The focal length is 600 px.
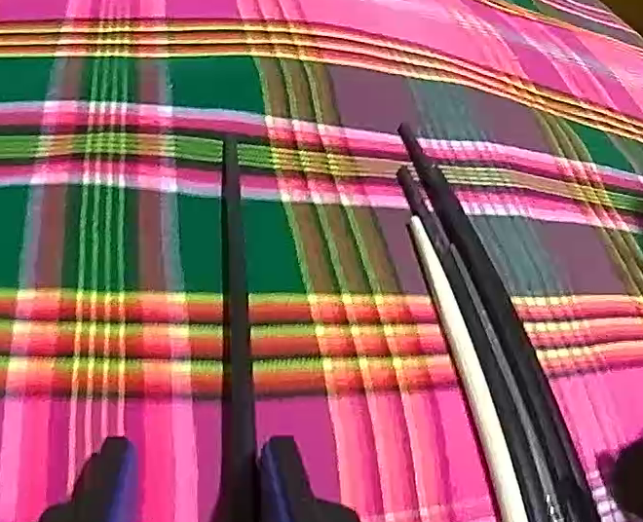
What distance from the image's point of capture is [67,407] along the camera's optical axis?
122 mm

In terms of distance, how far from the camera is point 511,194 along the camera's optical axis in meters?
0.23

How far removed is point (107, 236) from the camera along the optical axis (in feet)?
0.51

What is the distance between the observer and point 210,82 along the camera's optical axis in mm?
213

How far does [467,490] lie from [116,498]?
8.8 cm

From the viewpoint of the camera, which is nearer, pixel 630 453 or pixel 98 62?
pixel 630 453

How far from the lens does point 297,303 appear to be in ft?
0.53

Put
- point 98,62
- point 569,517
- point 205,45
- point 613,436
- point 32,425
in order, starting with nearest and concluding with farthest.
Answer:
1. point 32,425
2. point 569,517
3. point 613,436
4. point 98,62
5. point 205,45

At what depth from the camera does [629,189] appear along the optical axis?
27.2 centimetres

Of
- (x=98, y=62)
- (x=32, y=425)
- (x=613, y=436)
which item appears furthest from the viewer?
(x=98, y=62)

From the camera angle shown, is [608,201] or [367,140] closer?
[367,140]

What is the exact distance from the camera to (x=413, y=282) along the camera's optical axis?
0.594 feet

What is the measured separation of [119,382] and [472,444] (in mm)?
92

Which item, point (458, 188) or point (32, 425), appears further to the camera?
point (458, 188)

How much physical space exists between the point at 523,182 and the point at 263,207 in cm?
11.6

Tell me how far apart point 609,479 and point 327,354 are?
95mm

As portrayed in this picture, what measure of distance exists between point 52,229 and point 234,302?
0.178ft

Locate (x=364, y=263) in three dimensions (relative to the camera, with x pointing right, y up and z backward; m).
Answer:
(0.013, -0.001, -0.179)

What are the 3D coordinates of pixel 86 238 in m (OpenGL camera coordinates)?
(-0.063, 0.007, -0.154)

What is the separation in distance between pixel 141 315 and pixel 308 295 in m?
0.05

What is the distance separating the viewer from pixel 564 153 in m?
0.27

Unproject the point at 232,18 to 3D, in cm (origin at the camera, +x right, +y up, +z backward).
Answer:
(-3.5, 10.7, -24.9)

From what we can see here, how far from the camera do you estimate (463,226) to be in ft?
0.67
